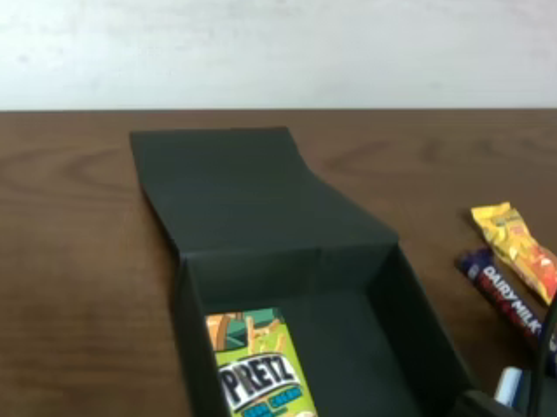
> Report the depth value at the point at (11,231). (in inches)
20.1 in
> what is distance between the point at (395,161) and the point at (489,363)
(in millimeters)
273 mm
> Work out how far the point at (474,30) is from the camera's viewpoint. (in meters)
0.797 m
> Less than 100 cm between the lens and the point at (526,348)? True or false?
true
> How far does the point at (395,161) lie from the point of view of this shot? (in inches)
29.2 in
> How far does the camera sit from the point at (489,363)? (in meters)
0.569 m
